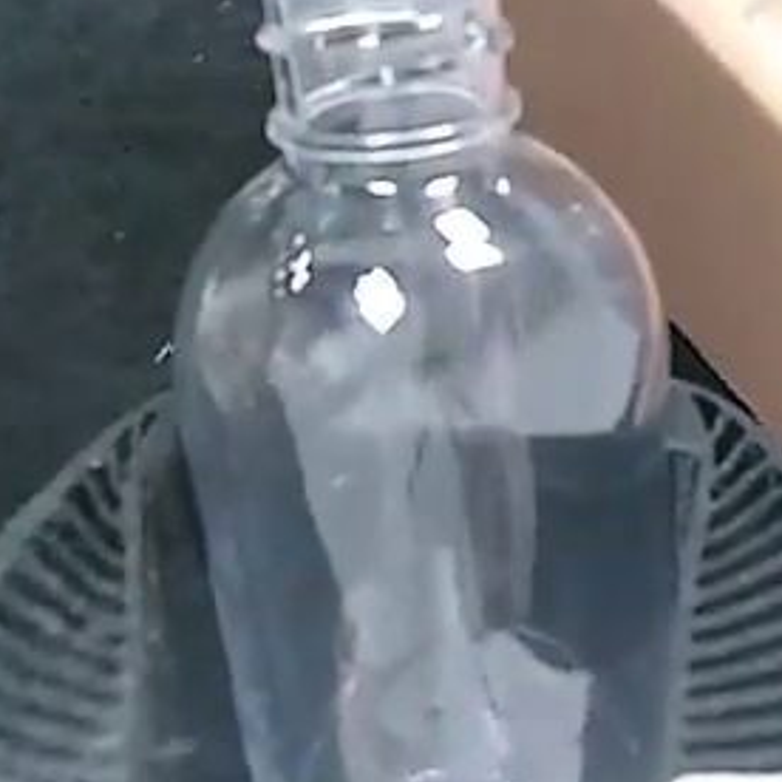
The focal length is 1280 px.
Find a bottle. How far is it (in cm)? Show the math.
Location: (423, 383)
Edge pixels: (187, 461), (667, 421)
Span in the image = √((667 − 187)² + (461 − 421)²) = 482 px
Real span ≈ 5.1 cm
Distance = focal length × real span / span in the image = 1280 × 5.1 / 482 = 13.5 cm
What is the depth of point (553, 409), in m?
0.128
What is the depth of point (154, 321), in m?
0.180
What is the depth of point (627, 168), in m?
0.191
